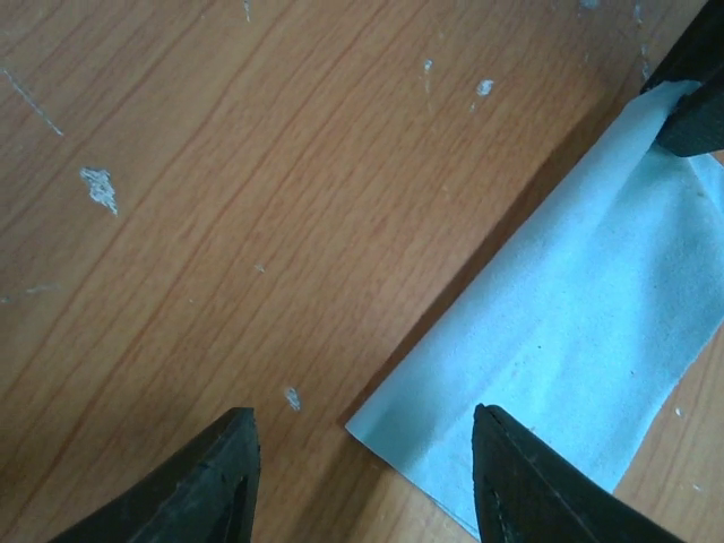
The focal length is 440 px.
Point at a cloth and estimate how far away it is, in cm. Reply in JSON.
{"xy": [566, 339], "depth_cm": 12.5}
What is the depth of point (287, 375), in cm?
11.2
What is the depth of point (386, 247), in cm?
12.0
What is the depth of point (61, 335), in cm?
10.5
